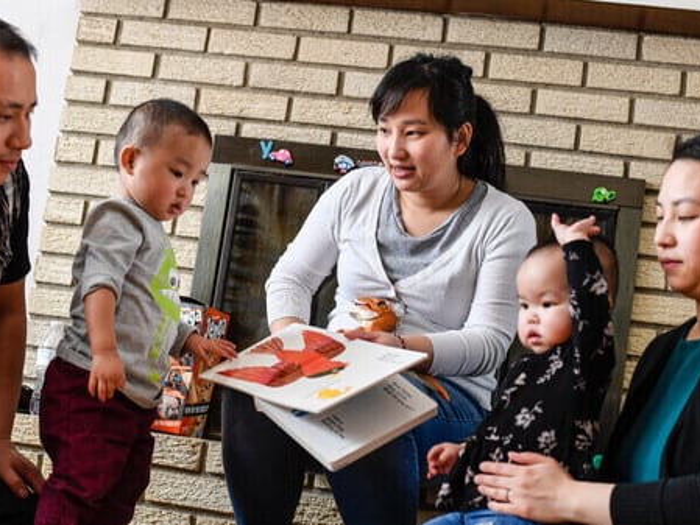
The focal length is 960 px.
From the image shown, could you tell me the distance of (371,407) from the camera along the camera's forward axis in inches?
51.6

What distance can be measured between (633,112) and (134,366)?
5.88 ft

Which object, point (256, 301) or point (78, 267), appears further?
point (256, 301)

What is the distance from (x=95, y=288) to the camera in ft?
4.59

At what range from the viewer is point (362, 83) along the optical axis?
277cm

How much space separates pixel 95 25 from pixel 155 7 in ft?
0.61

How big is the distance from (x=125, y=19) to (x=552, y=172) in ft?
4.36

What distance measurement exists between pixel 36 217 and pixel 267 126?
78 cm

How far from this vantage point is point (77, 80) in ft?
9.24

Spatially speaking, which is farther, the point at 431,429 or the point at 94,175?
the point at 94,175

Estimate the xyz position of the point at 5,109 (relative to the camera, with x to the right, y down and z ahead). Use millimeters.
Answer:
(-460, -204, 1269)

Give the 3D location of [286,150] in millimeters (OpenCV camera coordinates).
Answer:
(-180, -316, 2690)

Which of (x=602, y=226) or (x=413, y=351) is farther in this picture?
(x=602, y=226)

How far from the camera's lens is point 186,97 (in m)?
2.78

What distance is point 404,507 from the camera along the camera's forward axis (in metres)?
1.41

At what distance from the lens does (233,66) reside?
2792 mm

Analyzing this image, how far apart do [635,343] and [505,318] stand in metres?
1.22

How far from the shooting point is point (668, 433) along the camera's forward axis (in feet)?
3.70

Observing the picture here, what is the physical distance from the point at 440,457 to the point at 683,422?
359mm

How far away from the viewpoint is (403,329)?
1.58 m

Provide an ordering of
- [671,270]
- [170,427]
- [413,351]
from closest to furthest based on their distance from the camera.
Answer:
[671,270]
[413,351]
[170,427]

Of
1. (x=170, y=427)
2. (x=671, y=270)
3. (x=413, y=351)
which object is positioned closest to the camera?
(x=671, y=270)

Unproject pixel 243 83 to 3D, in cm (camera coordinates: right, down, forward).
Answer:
(-31, -52, 279)
